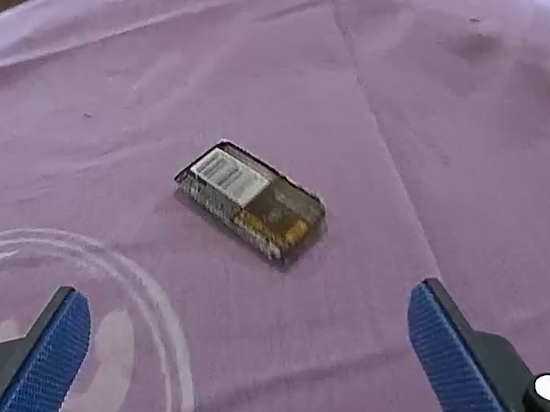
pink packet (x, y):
Can't see any pink packet.
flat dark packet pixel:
(252, 217)
